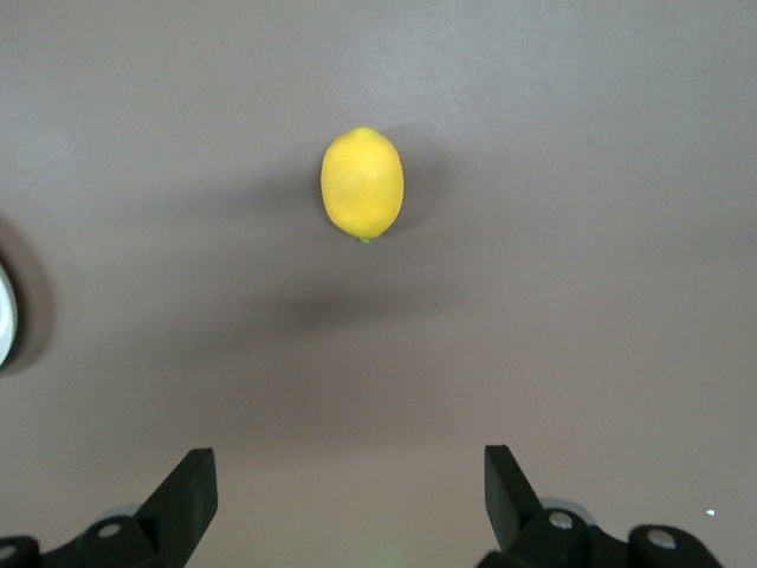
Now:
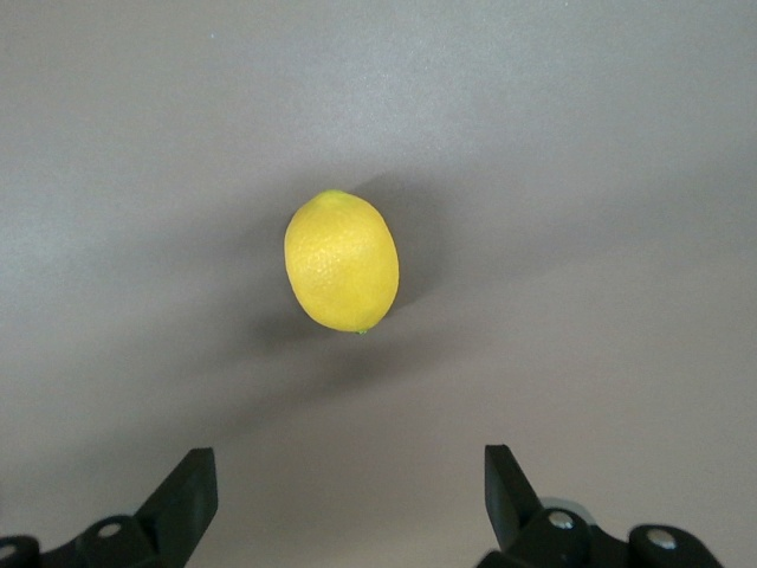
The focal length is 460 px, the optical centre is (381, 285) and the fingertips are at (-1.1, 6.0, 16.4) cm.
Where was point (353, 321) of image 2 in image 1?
[362, 226]
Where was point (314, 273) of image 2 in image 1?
[341, 184]
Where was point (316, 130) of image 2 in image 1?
[361, 81]
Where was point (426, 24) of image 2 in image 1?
[459, 15]
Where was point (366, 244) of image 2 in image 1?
[383, 169]
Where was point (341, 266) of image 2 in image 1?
[363, 182]
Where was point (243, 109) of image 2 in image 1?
[309, 53]
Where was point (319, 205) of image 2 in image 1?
[355, 135]
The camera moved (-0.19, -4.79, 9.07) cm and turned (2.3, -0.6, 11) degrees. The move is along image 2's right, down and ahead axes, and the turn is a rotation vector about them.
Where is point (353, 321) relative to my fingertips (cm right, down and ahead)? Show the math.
In image 1: (362, 226)
Lens distortion: small
Corrected for the turn = (362, 226) rotated by (-2.3, 0.6, -11) degrees = (358, 249)
Disparity in y = 249 − 321 = -72 px
Pixels from centre = 249 − 285 = -36 px
Depth = (focal length × move down − pixels from centre × move ahead) ÷ disparity = (460 × (-4.79) − (-36) × 9.07) ÷ (-72) = (-2203.4 − (-326.52)) ÷ (-72) = -1876.88 ÷ (-72) = 26.1 cm
Right of the camera = (x − centre x) × depth ÷ focal length = (353 − 381) × 26.1 ÷ 460 = -1.6 cm
Down from the camera = (y − centre y) × depth ÷ focal length = (321 − 285) × 26.1 ÷ 460 = 2.0 cm
Offset = (right, down, depth) − fingertips = (-1.6, 2.0, 26.1) − (-1.1, 6.0, 16.4) = (-0.5, -4.0, 9.7) cm
Would closing now pinch that exact spot? no
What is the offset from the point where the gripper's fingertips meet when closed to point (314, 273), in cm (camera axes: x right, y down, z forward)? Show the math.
In image 1: (341, 184)
Lens distortion: small
Corrected for the turn = (341, 184) rotated by (-2.3, 0.6, -11) degrees = (329, 212)
Disparity in y = 212 − 273 = -61 px
Pixels from centre = 212 − 285 = -73 px
Depth = (focal length × move down − pixels from centre × move ahead) ÷ disparity = (460 × (-4.79) − (-73) × 9.07) ÷ (-61) = (-2203.4 − (-662.11)) ÷ (-61) = -1541.29 ÷ (-61) = 25.3 cm
Right of the camera = (x − centre x) × depth ÷ focal length = (314 − 381) × 25.3 ÷ 460 = -3.7 cm
Down from the camera = (y − centre y) × depth ÷ focal length = (273 − 285) × 25.3 ÷ 460 = -0.7 cm
Offset = (right, down, depth) − fingertips = (-3.7, -0.7, 25.3) − (-1.1, 6.0, 16.4) = (-2.6, -6.7, 8.9) cm
Would closing now pinch that exact spot? no
